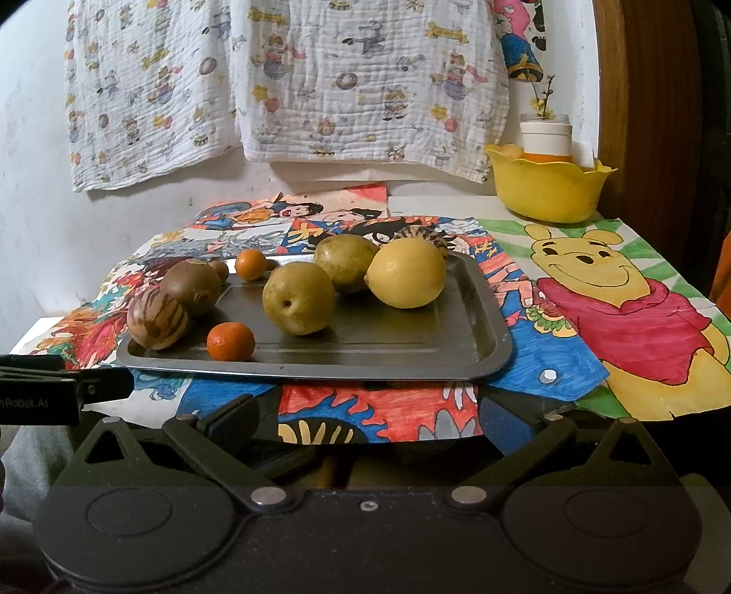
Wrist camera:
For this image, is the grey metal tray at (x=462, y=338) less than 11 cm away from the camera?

No

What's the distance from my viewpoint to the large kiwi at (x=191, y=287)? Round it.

27 cm

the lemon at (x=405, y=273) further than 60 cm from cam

No

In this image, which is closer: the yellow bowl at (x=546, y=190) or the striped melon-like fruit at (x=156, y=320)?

The striped melon-like fruit

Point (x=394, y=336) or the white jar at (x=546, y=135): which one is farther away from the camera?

The white jar at (x=546, y=135)

